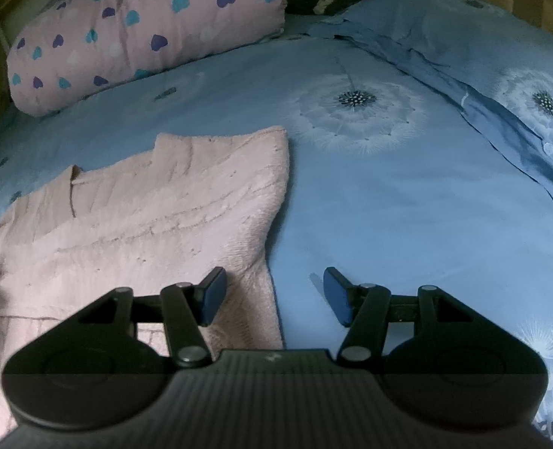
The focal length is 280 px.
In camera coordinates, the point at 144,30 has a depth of 19 inches.
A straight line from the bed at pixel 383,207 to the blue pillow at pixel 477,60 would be 11 inches long.
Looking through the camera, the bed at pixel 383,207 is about 8 inches away.
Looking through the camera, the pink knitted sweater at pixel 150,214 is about 10 inches away.
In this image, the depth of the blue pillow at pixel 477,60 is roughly 10 inches.
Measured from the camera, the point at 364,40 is 18 inches away.
